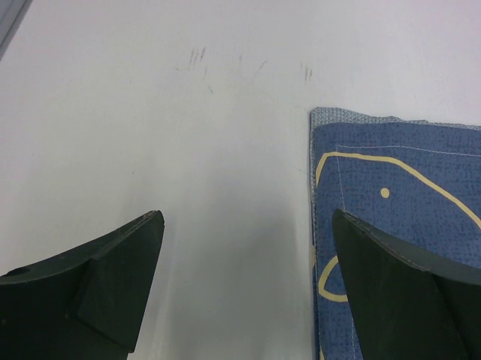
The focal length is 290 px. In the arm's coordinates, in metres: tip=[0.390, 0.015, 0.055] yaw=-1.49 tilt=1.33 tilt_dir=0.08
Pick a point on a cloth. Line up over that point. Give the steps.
Cloth: at (404, 176)
Spot straight below the gripper: (246, 239)
Offset right in the picture ~ 0.108 m
Offset up in the picture ~ 0.041 m
Picture right, in the arm's axes = (cos(yaw), sin(yaw)) = (cos(-1.49), sin(-1.49)) = (0.081, -0.997)
Picture up, in the arm's axes = (-sin(yaw), cos(yaw)) = (0.997, 0.081)
Move = offset right * picture right + offset up * picture up = 0.108 * (0.081, -0.997) + 0.041 * (0.997, 0.081) = (0.050, -0.104) m
Goal = tip + move = (0.390, 0.015) + (0.050, -0.104) = (0.440, -0.089) m
Distance to move = sqrt(0.050**2 + (-0.104)**2) = 0.115 m
Lined up before moving (within 0.02 m)? 0.115 >= 0.02, so no
